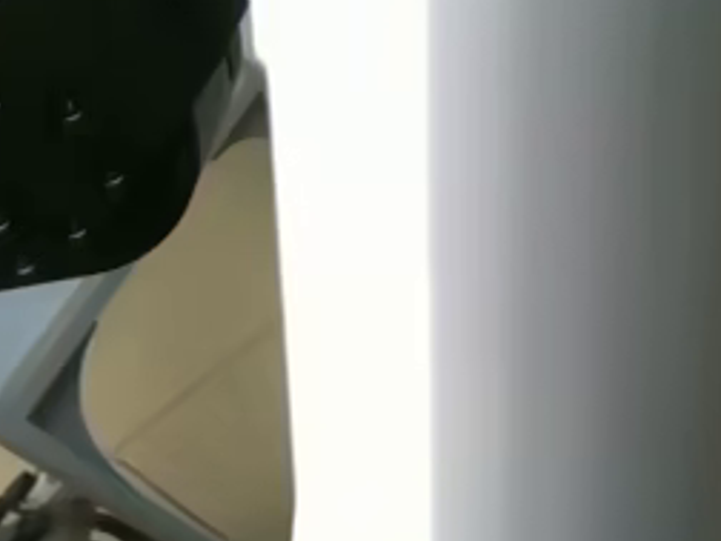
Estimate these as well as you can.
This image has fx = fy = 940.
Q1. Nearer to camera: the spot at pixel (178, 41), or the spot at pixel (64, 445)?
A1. spot at pixel (178, 41)

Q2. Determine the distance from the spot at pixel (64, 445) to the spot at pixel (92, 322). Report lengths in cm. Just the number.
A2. 16.8

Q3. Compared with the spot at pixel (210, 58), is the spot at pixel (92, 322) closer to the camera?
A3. no

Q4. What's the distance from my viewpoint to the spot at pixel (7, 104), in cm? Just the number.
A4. 18.6

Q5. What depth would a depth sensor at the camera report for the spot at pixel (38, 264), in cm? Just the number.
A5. 20.1

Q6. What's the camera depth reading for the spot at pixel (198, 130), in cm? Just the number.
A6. 18.6

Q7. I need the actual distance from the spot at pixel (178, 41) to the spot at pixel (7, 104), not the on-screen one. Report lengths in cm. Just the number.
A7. 3.5

